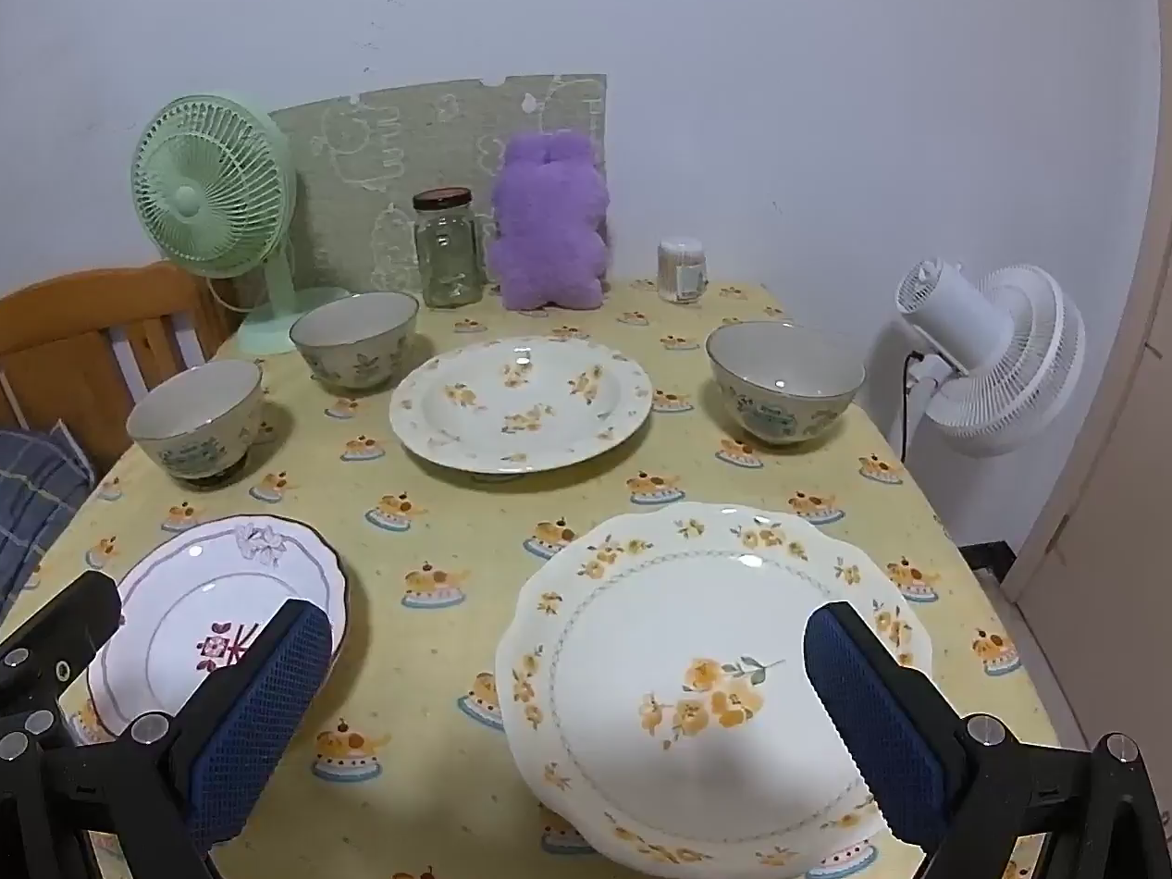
<question>Sliding the green fan @ 213,182 toward the purple plush toy @ 548,253? Push it left or right, as the camera sees it?</question>
<answer>Right</answer>
<question>Taking horizontal pixel position as a number rising toward the right, does the purple plush toy @ 548,253 score lower than the green fan @ 213,182?</question>
<answer>No</answer>
